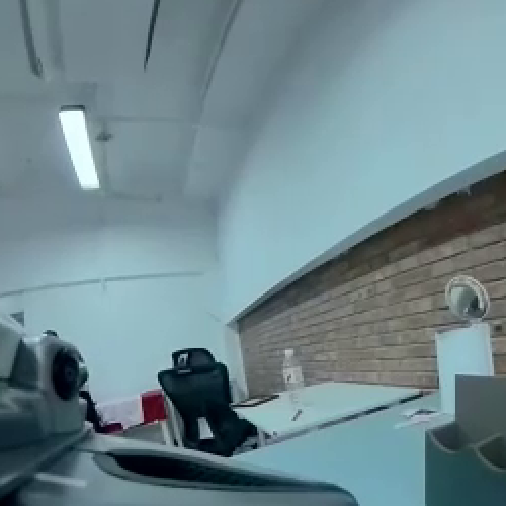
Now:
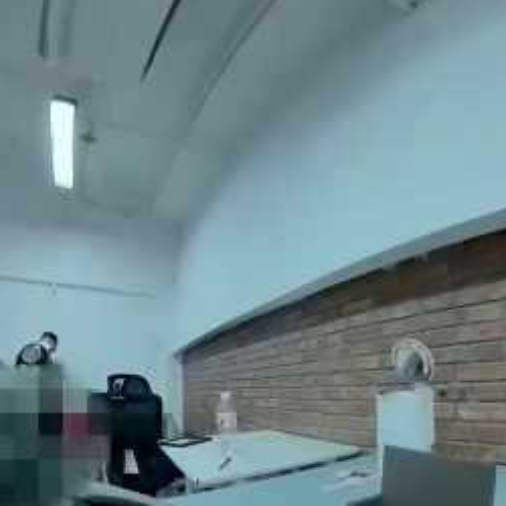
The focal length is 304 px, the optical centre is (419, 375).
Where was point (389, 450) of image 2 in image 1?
[461, 379]
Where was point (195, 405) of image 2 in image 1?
[256, 368]
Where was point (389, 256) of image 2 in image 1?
[429, 195]
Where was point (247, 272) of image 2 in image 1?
[289, 233]
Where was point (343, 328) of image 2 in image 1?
[391, 274]
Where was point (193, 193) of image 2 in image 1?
[218, 166]
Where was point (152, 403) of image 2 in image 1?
[217, 372]
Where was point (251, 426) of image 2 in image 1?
[314, 379]
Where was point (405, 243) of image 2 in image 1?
[444, 181]
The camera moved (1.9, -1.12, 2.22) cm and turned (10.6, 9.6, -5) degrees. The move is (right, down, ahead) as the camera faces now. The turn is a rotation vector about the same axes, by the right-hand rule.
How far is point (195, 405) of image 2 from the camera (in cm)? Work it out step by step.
In image 1: (256, 368)
Lens distortion: too large to triangulate
Estimated depth: about 263.7 cm
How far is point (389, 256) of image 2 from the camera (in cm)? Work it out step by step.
In image 1: (429, 195)
Lens distortion: too large to triangulate
Estimated depth: about 95.1 cm
